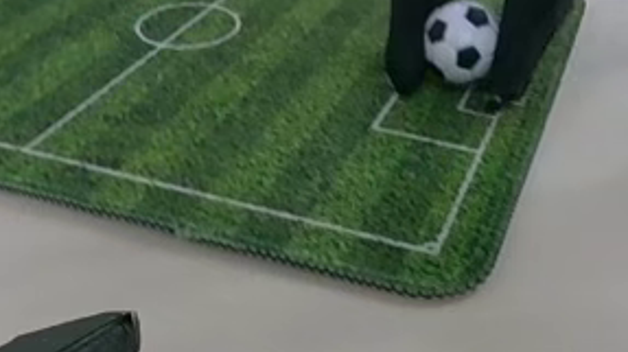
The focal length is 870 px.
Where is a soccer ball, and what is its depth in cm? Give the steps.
Position in the image: (462, 29)
Edge pixels: (461, 1), (461, 84)
Span in the image = 84 - 1 = 83 px
Physical span ~ 2.1 cm
Depth = focal length * physical span / span in the image = 870 * 2.1 / 83 = 22.0 cm
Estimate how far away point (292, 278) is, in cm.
17.8
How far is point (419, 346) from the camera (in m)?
0.16
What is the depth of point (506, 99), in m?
0.23
